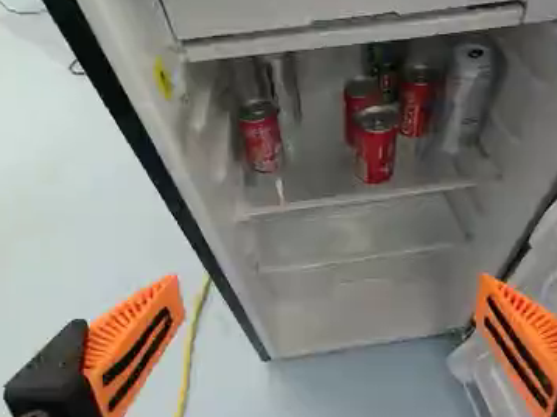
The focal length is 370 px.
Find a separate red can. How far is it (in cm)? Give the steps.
Pixel: (378, 119)
Endpoints: (376, 106), (376, 182)
Size in pixels = 182 - 106 = 76 px
Real size ≈ 10.9 cm
Distance from the camera = focal length · real size / size in pixels = 370 · 10.9 / 76 = 53.1 cm
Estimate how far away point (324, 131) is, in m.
0.656
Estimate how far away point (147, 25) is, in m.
0.298
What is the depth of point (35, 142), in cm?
129.1
